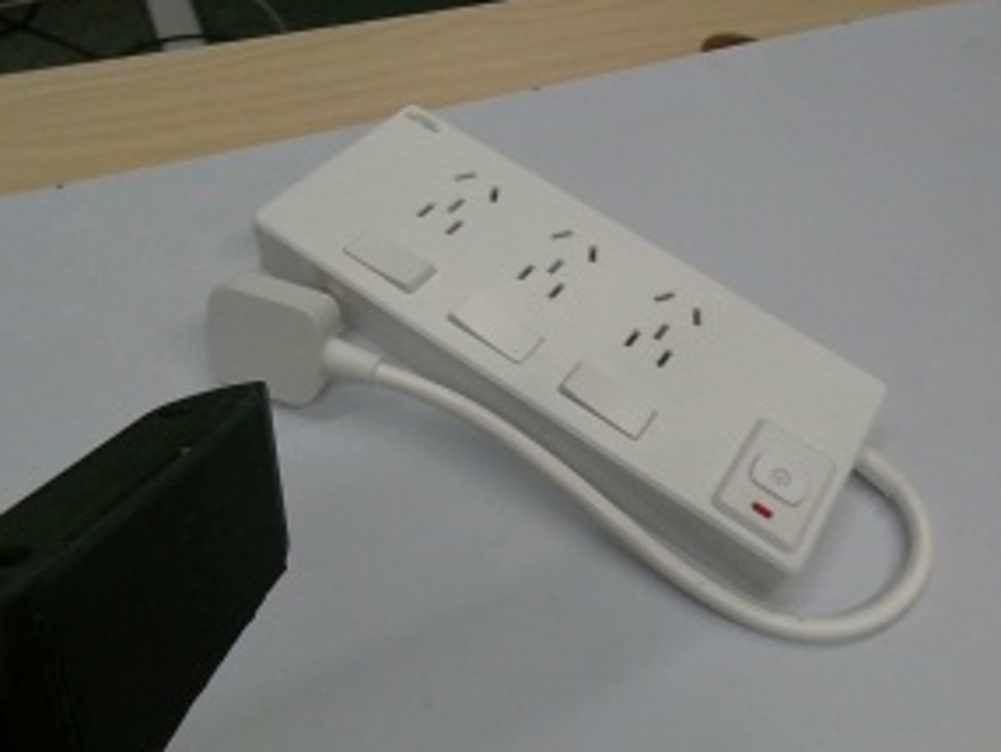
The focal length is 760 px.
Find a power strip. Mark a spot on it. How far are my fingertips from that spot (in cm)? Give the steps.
Where the fingertips would meet: pixel (663, 453), depth ~ 11.4 cm
Power strip: pixel (698, 410), depth ~ 24.2 cm
Ahead = object depth - fingertip depth = 24.2 - 11.4 = 12.8 cm
Right of the fingertips ~ 2.2 cm
Down from the fingertips ~ -0.5 cm
Distance = sqrt(ahead**2 + right**2 + down**2) = sqrt(12.8**2 + 2.2**2 + (-0.5)**2) = 13.0 cm
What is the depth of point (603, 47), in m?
0.42
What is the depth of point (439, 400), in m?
0.23
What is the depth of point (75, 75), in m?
0.34
